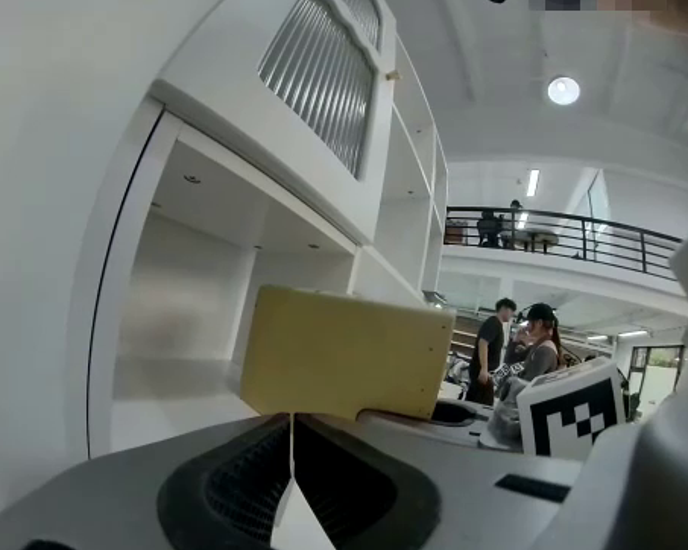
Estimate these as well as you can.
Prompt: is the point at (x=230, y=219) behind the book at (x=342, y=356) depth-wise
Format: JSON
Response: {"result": true}

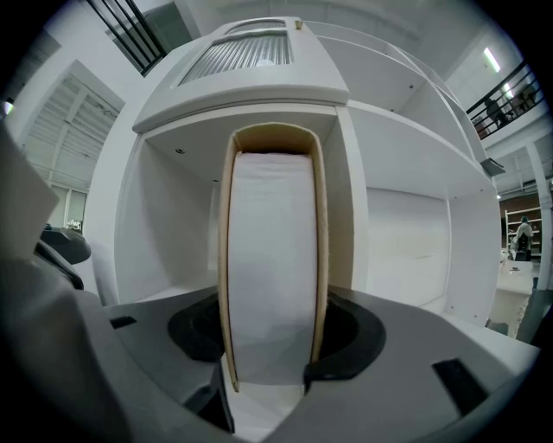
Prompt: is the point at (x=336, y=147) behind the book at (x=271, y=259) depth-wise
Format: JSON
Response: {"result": true}

